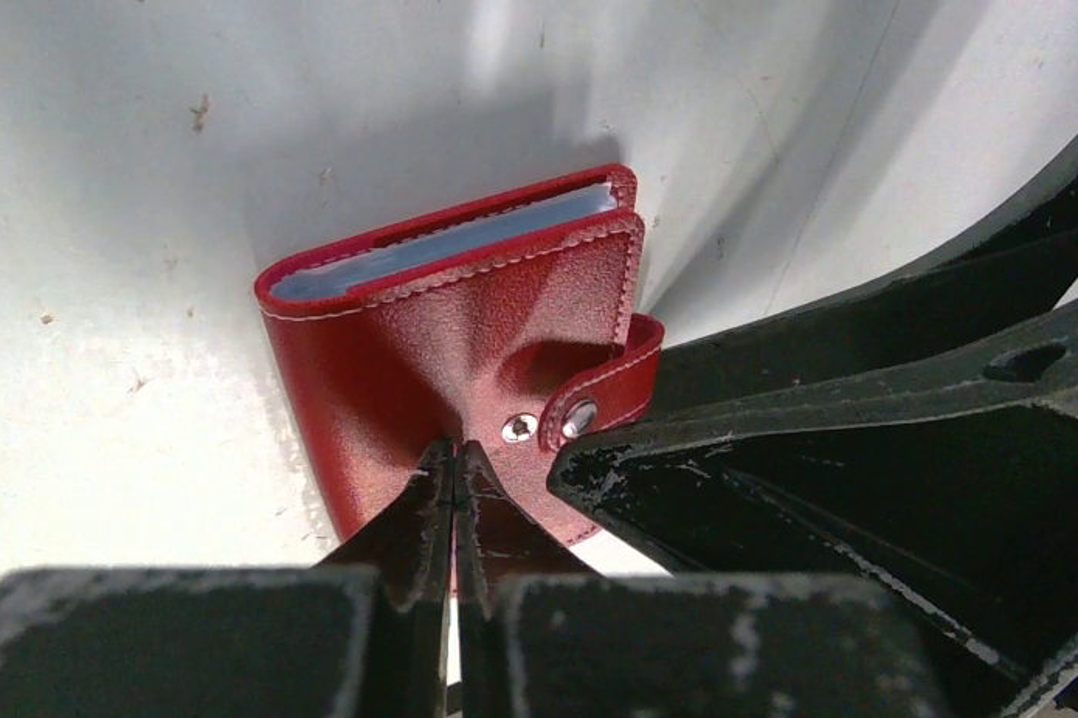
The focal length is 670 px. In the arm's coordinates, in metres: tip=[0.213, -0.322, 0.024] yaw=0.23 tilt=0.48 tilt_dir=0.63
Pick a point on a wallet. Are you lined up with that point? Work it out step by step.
Wallet: at (459, 334)
Spot straight below the gripper: (426, 413)
Offset right in the image ≈ 0.002 m
Offset up in the image ≈ 0.033 m
Image right, in the arm's axes = (cos(yaw), sin(yaw)) = (cos(0.23), sin(0.23)) = (0.974, 0.228)
Image up, in the arm's axes = (-sin(yaw), cos(yaw)) = (-0.228, 0.974)
Move = offset right × image right + offset up × image up = 0.002 × (0.974, 0.228) + 0.033 × (-0.228, 0.974) = (-0.006, 0.033) m
New position = tip + move = (0.213, -0.322) + (-0.006, 0.033) = (0.207, -0.289) m
Distance to move = √((-0.006)² + 0.033²) = 0.034 m
Lined up (within 0.02 m)? 0.034 ≥ 0.02, so no
